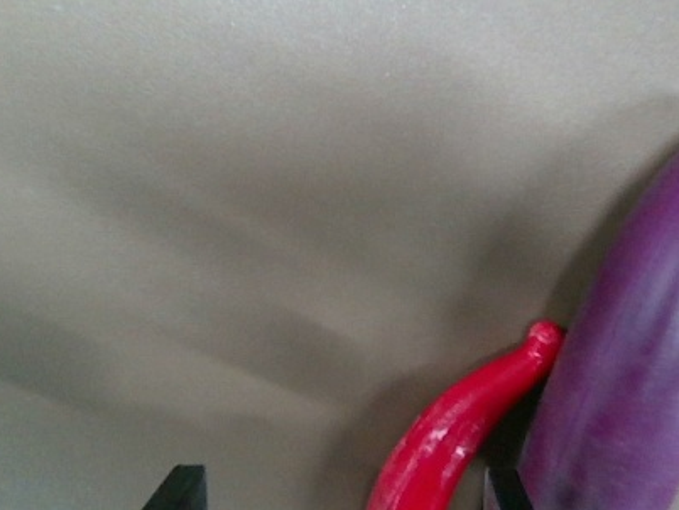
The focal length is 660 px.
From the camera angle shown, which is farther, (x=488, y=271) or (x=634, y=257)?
(x=488, y=271)

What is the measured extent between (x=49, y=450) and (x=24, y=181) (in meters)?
0.084

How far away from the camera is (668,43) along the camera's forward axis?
0.520 feet

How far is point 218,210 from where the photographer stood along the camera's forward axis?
0.178 metres

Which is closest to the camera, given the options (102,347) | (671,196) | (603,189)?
(671,196)

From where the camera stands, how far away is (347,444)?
0.662 ft

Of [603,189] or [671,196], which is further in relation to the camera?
[603,189]

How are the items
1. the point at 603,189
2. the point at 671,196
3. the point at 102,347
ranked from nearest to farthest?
the point at 671,196 → the point at 603,189 → the point at 102,347

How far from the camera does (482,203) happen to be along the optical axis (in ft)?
0.576

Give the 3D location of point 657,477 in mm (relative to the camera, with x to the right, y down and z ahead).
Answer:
(77, 54, 153)

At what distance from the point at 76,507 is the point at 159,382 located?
0.178 ft

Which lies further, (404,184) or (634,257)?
(404,184)

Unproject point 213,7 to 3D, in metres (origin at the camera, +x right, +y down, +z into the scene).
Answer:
(-0.030, -0.060, 0.160)

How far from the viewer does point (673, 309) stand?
14.5 cm

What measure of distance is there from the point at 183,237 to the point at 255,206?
22mm

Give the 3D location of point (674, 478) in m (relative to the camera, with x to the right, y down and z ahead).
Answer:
(0.083, 0.056, 0.156)

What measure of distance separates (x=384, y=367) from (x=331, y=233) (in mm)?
44

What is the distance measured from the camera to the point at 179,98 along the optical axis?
0.168 metres

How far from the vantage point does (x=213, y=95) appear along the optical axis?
6.58 inches

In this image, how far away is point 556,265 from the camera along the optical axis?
0.587ft

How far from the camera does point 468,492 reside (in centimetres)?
20.0

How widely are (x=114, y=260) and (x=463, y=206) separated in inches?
3.80

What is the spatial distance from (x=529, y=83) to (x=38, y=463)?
182 millimetres
